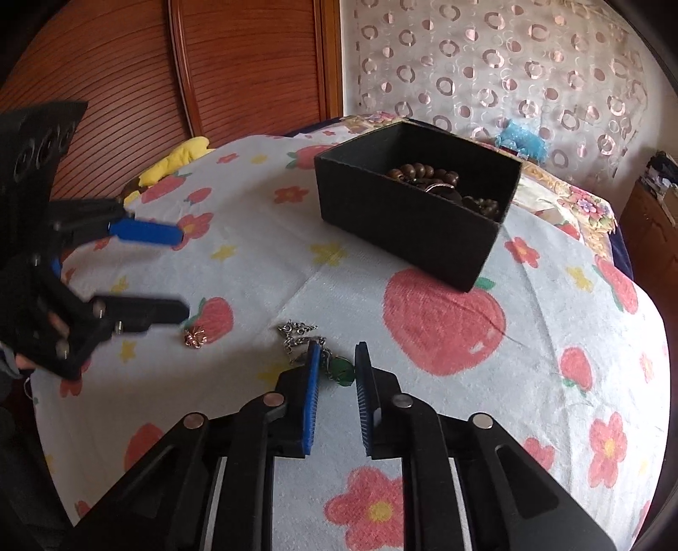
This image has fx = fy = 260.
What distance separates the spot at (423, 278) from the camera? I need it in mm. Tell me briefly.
The spot at (423, 278) is at a depth of 164 mm.
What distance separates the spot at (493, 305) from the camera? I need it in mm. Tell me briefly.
The spot at (493, 305) is at a depth of 147 mm.
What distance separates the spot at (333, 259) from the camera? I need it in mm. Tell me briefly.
The spot at (333, 259) is at a depth of 178 mm.
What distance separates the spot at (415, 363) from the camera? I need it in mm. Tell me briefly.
The spot at (415, 363) is at a depth of 128 mm.
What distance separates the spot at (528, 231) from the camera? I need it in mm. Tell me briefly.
The spot at (528, 231) is at a depth of 193 mm.
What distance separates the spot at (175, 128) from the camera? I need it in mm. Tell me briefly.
The spot at (175, 128) is at a depth of 637 mm.
